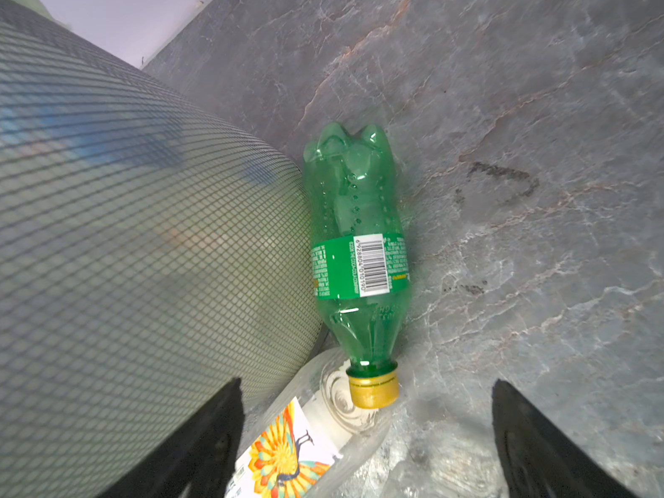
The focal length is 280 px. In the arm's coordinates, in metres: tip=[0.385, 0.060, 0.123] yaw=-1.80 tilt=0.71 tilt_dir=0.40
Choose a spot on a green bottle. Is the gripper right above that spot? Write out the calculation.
Green bottle: pixel (349, 168)
Where the gripper would land: (437, 329)
Error right in the picture ≈ -0.040 m
Error up in the picture ≈ 0.094 m
Picture right, in the arm's axes = (cos(yaw), sin(yaw)) = (cos(-1.80), sin(-1.80)) = (-0.227, -0.974)
Picture up, in the arm's axes = (-sin(yaw), cos(yaw)) = (0.974, -0.227)
Move = error right × picture right + error up × picture up = -0.040 × (-0.227, -0.974) + 0.094 × (0.974, -0.227) = (0.101, 0.018) m
New position = tip + move = (0.385, 0.060) + (0.101, 0.018) = (0.486, 0.078) m
Length of the move = √(0.101² + 0.018²) = 0.103 m
Lined up (within 0.02 m)? 0.103 ≥ 0.02, so no
